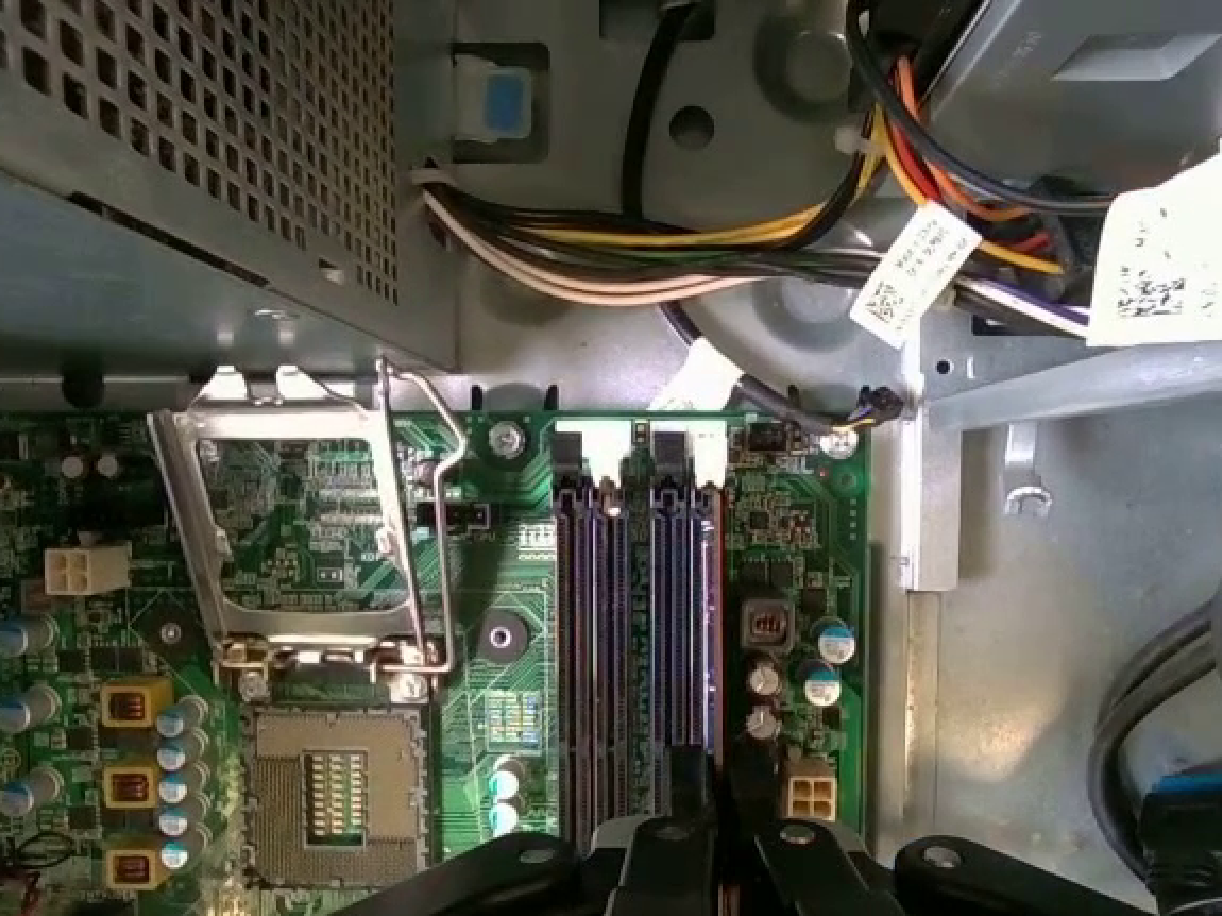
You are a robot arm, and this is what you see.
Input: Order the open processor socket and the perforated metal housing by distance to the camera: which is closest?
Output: the perforated metal housing
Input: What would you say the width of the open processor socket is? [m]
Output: 0.041 meters
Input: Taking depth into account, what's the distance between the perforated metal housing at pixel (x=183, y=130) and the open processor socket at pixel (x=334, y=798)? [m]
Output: 0.146 meters
